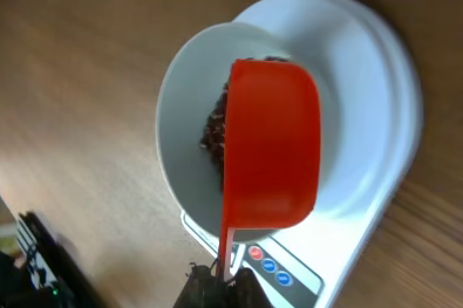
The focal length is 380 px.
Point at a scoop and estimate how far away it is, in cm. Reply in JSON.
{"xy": [271, 169], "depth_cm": 9.8}
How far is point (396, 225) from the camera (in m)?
0.233
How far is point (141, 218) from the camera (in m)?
0.430
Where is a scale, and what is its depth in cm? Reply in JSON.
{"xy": [344, 43], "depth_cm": 20.5}
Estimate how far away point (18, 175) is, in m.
0.704
